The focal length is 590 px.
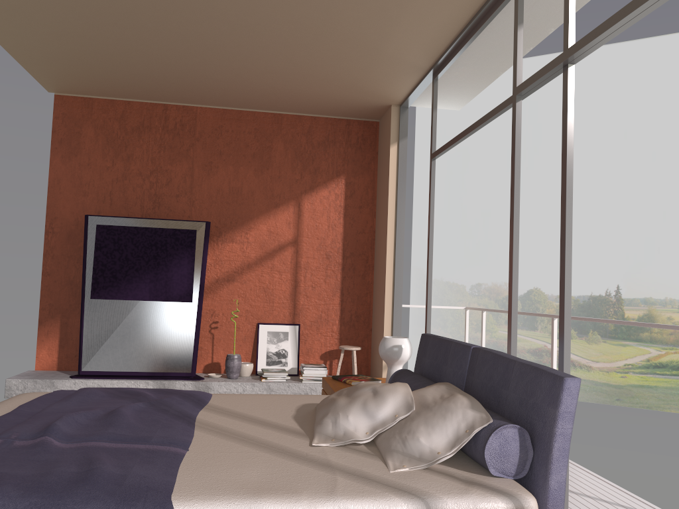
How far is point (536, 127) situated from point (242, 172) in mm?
18205

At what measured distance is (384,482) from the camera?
77.0 inches

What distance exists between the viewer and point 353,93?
5835 millimetres

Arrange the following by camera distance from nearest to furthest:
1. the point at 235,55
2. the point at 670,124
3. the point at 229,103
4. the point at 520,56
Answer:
the point at 520,56 < the point at 235,55 < the point at 229,103 < the point at 670,124

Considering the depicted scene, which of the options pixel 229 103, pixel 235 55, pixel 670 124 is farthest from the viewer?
pixel 670 124

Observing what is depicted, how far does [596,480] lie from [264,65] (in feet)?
13.5

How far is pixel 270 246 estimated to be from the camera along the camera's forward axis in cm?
643

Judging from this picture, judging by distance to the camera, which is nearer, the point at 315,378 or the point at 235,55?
the point at 235,55

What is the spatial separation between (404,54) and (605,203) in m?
18.1

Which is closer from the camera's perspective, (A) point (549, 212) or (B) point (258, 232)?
(B) point (258, 232)

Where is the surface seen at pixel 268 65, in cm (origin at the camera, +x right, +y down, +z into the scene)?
(-63, -167, 518)

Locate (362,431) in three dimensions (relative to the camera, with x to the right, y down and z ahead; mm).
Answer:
(95, 734, 2435)

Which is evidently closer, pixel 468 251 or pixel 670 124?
pixel 670 124

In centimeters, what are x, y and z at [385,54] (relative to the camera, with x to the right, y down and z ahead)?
(38, -165, 485)

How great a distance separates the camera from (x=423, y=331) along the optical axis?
23.8 metres

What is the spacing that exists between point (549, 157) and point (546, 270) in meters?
4.20

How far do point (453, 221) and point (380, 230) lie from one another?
1767 centimetres

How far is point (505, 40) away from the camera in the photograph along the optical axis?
14.8 feet

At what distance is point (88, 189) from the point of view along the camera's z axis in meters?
6.17

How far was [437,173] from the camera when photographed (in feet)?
78.7

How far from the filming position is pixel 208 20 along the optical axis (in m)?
4.36

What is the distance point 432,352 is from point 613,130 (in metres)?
20.2

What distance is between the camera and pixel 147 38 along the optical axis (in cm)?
472
